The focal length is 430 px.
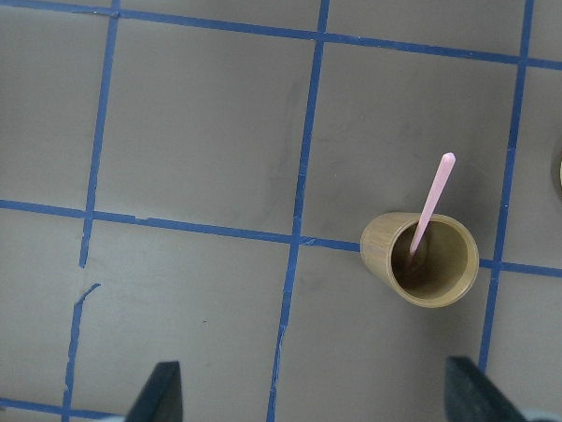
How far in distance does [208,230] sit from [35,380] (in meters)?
0.279

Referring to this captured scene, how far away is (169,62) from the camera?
1.662ft

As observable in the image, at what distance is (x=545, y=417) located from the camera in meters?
0.513

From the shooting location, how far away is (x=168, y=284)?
51.4cm

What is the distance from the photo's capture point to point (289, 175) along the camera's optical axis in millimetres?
509

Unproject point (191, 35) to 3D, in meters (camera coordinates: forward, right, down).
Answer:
(0.505, -0.105, -0.206)

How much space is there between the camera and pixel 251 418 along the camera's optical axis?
1.696 ft

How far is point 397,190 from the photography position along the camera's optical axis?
508 millimetres

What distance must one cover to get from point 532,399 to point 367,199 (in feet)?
1.018

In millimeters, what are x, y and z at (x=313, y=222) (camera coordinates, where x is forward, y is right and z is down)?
(510, 38, 14)

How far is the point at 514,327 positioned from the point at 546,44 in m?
0.335

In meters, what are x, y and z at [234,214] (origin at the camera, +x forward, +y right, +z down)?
(0.511, -0.055, 0.004)

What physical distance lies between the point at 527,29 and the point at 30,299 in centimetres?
67.0

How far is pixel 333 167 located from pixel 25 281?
39.2 cm

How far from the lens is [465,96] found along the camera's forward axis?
0.504m

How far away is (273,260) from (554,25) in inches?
16.92

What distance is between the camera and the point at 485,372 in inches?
20.17

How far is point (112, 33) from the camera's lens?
507mm
